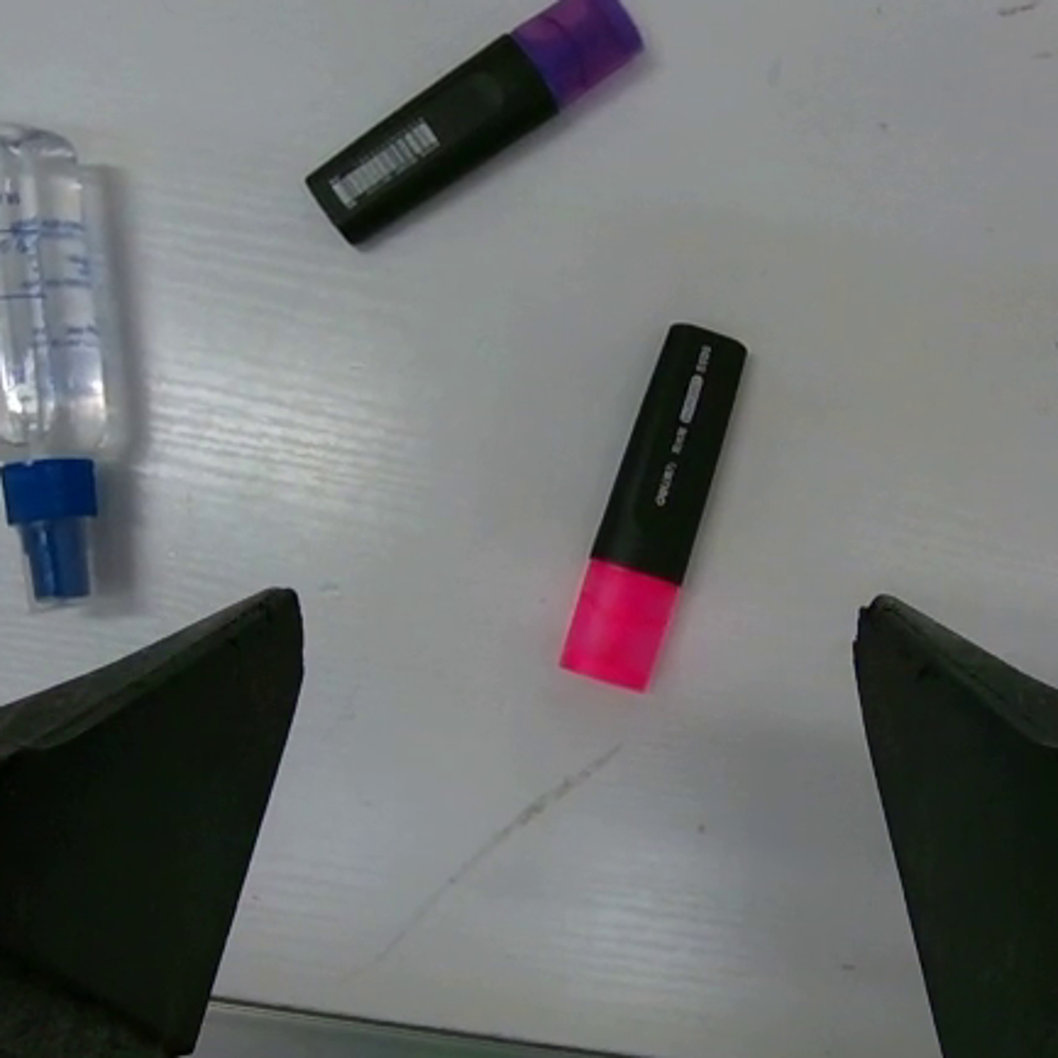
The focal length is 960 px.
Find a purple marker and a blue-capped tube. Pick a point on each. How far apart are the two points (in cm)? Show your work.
Purple marker: pixel (470, 111), depth ≈ 27.1 cm
Blue-capped tube: pixel (32, 279), depth ≈ 25.2 cm
Offset in the image plane ≈ 12.5 cm
Depth offset = 27.1 - 25.2 = 1.9 cm
Total distance = √(offset in the image plane² + depth offset²) = √(12.5² + 1.9²) = 12.6 cm
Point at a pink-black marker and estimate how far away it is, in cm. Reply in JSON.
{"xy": [653, 509], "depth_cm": 26.9}
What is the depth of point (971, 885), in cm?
10.1
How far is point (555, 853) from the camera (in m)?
0.277
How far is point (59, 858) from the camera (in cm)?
8.6
